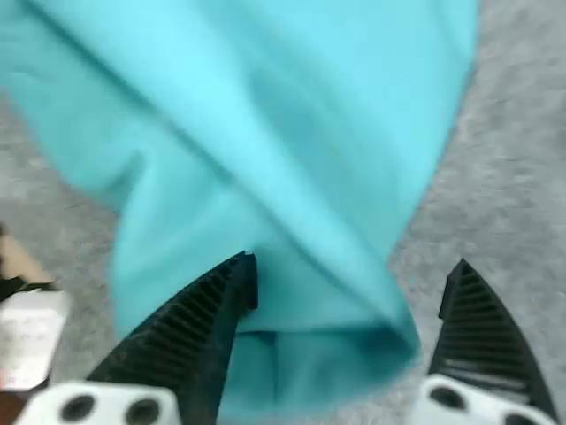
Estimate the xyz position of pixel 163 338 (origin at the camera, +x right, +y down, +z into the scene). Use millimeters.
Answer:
(-26, 30, 92)

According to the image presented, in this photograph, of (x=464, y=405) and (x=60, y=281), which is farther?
(x=60, y=281)

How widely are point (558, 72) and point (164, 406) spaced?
0.17 metres

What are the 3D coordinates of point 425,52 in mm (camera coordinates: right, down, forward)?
(51, -53, 140)

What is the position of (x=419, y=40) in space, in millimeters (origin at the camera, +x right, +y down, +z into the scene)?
(49, -57, 139)

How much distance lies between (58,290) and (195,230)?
9.4cm

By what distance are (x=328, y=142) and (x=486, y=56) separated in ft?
0.21

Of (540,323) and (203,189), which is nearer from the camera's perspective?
(203,189)

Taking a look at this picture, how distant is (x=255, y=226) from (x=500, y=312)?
83mm

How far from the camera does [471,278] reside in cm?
11.0

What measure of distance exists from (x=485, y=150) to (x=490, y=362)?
0.331ft

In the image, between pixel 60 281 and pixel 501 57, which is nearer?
pixel 501 57

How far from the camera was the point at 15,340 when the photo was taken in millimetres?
211

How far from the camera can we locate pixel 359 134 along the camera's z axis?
0.15 meters

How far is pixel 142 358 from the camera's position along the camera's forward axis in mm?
86

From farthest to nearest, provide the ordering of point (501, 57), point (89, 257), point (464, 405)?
point (89, 257), point (501, 57), point (464, 405)

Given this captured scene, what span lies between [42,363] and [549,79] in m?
0.27

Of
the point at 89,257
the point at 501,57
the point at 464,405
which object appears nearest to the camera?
the point at 464,405

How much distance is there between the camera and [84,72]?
14.6cm

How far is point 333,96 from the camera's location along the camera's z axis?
146 millimetres

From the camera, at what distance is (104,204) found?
0.567 ft

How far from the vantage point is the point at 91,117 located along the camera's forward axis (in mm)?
150

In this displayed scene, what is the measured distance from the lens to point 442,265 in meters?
0.18
